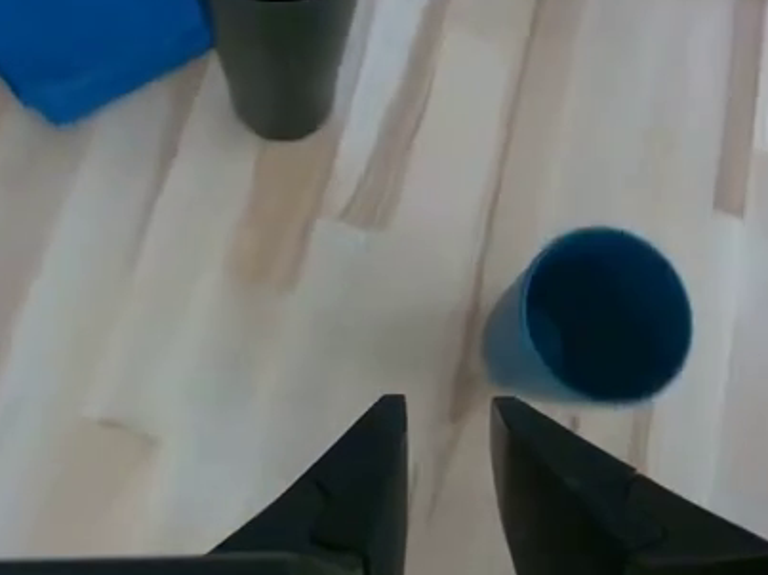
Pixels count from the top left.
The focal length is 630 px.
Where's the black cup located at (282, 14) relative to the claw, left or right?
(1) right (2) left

2

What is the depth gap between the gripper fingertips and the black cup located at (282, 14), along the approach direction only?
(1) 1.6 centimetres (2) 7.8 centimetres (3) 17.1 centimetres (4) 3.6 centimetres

3

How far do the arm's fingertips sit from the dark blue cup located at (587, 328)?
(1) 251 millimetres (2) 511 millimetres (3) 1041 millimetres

1

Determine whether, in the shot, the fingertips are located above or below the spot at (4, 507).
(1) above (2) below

1

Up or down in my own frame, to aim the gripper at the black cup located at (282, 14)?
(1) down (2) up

2

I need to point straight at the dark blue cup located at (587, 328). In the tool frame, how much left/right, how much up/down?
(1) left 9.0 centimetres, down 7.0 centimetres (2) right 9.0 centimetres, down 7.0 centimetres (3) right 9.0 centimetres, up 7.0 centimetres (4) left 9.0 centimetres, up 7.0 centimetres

2

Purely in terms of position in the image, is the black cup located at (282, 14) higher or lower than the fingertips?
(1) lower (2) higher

2

